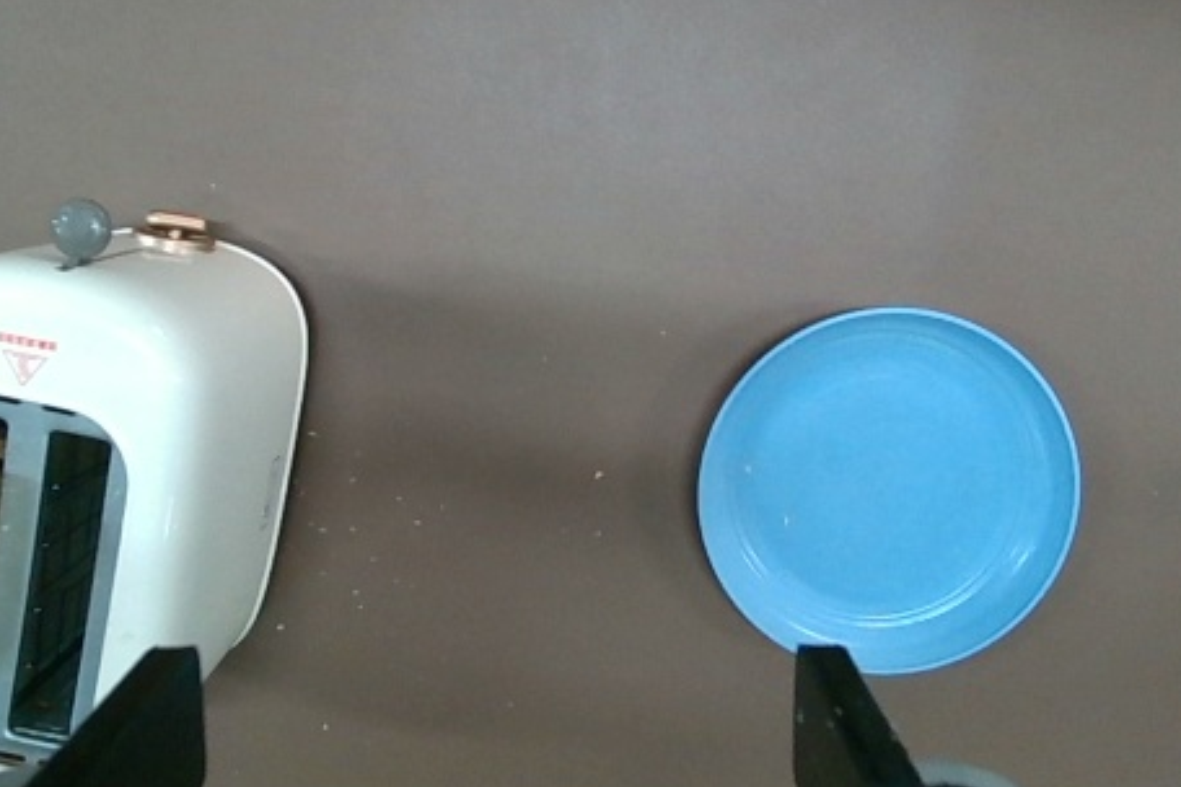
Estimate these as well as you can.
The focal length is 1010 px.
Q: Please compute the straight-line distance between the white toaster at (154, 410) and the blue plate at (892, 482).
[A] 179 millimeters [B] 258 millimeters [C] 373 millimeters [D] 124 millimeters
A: C
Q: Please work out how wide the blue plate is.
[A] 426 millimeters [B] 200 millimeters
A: B
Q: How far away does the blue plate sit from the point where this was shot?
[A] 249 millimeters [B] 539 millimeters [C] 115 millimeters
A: B
